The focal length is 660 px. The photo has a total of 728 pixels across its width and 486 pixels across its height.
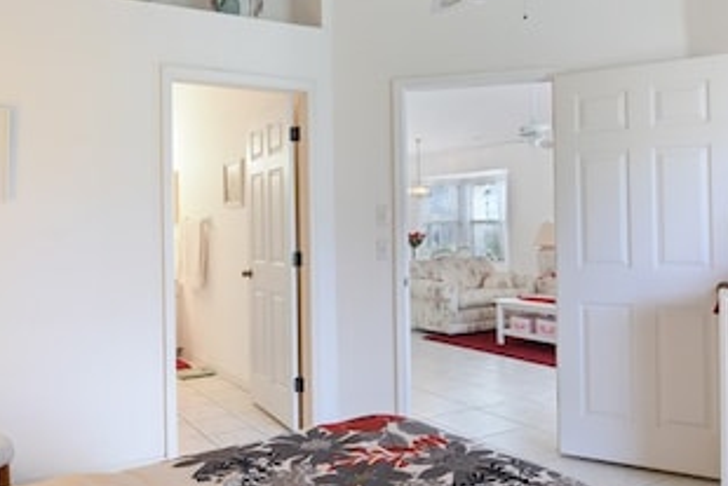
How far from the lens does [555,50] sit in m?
3.56

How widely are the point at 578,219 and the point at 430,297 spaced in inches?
161

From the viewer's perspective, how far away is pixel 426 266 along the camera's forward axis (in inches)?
310

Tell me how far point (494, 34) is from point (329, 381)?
2.08 meters

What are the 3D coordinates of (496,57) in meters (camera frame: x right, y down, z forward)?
(0.69, -0.99, 3.59)

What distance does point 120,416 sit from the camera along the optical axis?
299cm

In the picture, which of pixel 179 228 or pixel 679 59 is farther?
pixel 179 228

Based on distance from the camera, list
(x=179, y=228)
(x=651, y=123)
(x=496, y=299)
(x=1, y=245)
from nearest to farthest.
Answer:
(x=1, y=245) → (x=651, y=123) → (x=179, y=228) → (x=496, y=299)

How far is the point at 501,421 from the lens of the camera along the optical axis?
167 inches

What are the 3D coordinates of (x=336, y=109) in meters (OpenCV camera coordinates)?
(-0.17, -0.74, 3.65)

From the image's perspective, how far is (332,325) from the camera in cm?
368

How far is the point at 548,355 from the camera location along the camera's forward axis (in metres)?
6.32

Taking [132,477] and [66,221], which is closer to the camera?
[132,477]

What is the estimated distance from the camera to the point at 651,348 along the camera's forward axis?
11.1 feet

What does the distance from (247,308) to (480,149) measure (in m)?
6.16

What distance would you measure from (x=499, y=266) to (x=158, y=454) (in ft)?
23.1

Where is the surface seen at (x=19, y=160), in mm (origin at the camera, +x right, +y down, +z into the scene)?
(-1498, -357, 2710)

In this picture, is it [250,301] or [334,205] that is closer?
[334,205]

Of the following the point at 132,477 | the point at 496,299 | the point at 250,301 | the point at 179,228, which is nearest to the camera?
the point at 132,477

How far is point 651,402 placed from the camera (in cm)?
339

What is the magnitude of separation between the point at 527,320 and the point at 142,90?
15.7ft

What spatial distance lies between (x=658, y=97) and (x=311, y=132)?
172 centimetres

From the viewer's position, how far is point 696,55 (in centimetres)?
347
